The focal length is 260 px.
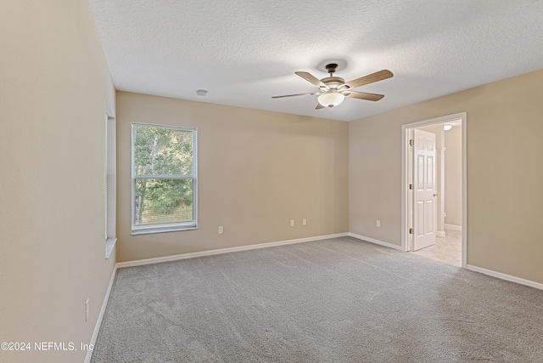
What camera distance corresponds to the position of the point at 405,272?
11.8ft

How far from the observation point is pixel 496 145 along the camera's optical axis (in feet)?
11.3

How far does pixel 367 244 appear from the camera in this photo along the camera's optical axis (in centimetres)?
511

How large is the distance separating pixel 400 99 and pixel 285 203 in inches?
104

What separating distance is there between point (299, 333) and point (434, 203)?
4.28 m

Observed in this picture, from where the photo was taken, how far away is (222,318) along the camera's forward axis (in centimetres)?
241

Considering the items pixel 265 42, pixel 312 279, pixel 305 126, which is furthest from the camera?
pixel 305 126

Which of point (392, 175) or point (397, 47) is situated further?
point (392, 175)

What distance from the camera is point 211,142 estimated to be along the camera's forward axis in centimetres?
440

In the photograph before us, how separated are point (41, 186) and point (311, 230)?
15.6 ft

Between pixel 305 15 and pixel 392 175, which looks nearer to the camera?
pixel 305 15

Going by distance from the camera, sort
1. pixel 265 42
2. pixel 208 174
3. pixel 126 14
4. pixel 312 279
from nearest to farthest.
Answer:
pixel 126 14, pixel 265 42, pixel 312 279, pixel 208 174

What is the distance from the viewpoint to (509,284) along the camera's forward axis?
3.19 meters

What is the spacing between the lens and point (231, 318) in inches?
95.1

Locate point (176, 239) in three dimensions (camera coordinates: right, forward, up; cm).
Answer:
(-148, 413, -90)

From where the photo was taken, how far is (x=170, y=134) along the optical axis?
418cm

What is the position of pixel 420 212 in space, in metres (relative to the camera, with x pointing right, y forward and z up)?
(2.73, 4.83, -0.56)

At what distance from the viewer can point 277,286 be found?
3.14 meters

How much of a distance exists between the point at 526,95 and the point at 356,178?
9.65ft

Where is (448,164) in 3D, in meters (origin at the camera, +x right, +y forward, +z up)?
(4.48, 6.68, 0.43)

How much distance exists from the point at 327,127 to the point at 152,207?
12.2 feet

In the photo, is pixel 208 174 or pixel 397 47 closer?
pixel 397 47

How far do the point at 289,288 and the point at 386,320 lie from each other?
1.08m
